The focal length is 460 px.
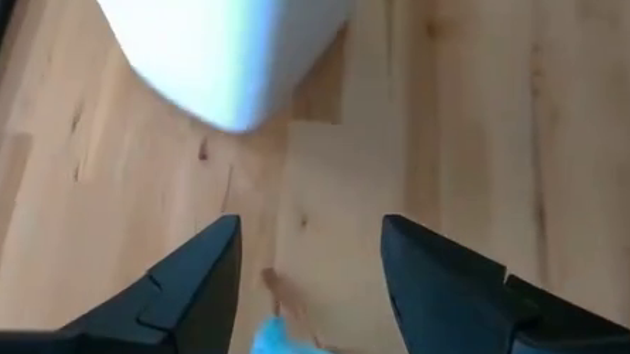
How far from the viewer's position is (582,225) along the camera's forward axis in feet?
1.301

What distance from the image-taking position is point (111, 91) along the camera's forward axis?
39.0 cm

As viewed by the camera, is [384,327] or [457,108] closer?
[384,327]

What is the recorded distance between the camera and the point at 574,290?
1.250 ft

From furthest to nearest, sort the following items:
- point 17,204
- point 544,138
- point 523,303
point 544,138
point 17,204
point 523,303

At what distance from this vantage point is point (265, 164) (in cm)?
38.5

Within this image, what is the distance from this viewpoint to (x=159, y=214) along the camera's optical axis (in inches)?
14.38

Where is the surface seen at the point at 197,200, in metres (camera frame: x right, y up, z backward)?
(-0.097, -0.019, -0.371)

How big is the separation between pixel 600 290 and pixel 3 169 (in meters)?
0.495

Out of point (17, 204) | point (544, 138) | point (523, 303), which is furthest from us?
point (544, 138)

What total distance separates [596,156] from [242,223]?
309 mm

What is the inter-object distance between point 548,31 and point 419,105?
0.152 meters

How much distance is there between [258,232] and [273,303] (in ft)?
0.183

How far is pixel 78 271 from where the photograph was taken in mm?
347

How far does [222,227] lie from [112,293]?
0.297 metres

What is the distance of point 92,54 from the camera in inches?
15.67

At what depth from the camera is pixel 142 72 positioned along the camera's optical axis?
380 mm

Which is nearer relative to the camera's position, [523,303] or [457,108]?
[523,303]

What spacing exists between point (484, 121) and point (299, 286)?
217mm

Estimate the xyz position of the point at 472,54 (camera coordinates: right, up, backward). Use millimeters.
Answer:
(144, 114, -433)

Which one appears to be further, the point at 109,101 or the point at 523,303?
the point at 109,101

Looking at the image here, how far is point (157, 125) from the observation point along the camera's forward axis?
0.386 m

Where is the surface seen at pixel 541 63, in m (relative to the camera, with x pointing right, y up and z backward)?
(0.208, 0.106, -0.437)
